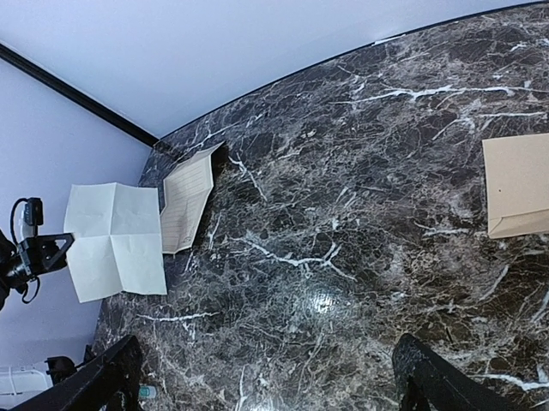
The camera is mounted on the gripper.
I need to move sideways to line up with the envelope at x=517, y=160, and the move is 0.257 m to the right.
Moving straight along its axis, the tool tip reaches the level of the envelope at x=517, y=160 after 0.161 m.
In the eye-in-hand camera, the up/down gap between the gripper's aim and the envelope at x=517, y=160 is 0.033 m up.
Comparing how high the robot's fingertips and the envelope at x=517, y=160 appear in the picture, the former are lower.
